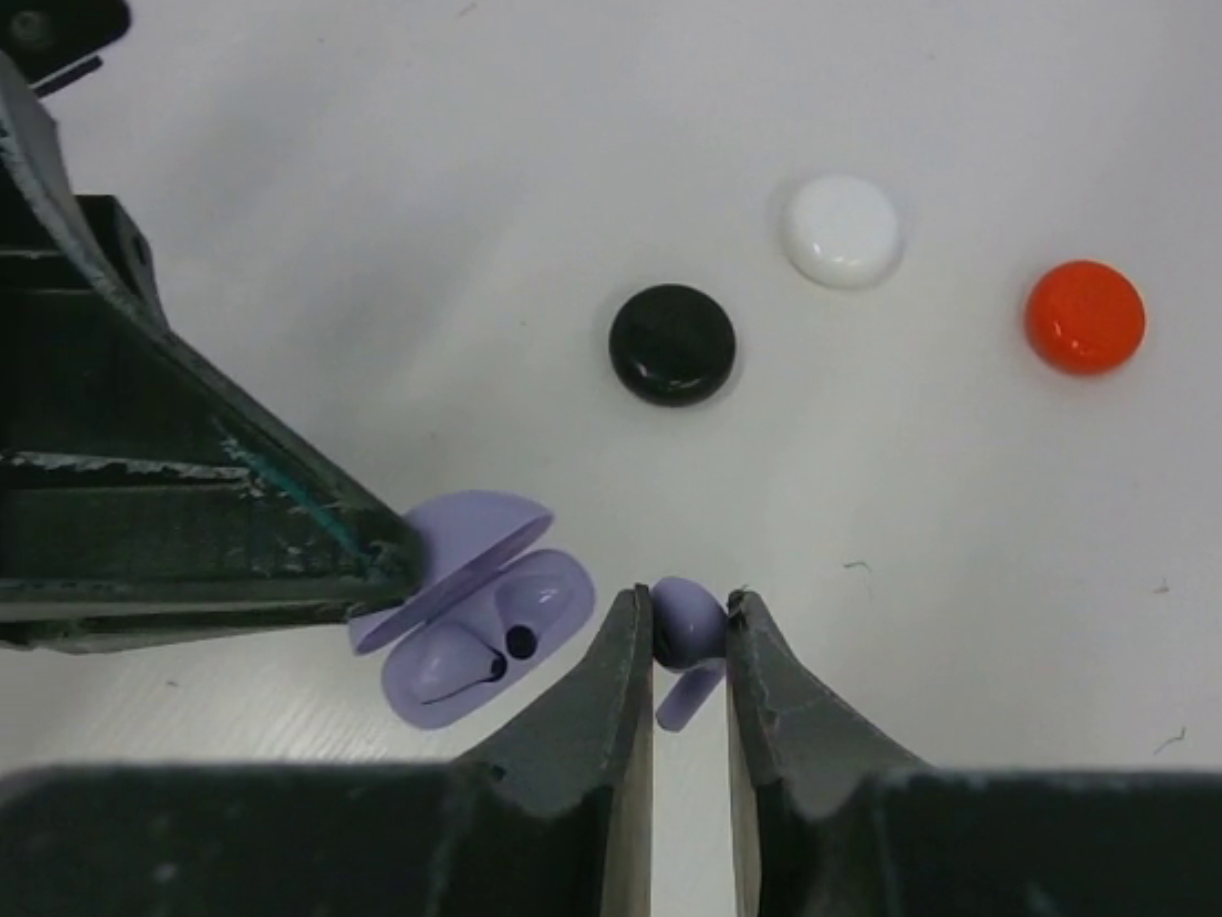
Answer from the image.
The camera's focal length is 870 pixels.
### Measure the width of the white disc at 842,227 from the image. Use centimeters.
My estimate is 4.8 cm.

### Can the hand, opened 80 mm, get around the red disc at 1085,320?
yes

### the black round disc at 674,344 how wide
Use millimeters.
Around 48 mm across.

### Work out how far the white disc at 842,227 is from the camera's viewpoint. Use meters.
Depth: 0.351 m.

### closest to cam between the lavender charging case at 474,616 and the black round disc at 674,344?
I'd say the lavender charging case.

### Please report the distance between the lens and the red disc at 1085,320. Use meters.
About 0.351 m from the camera.

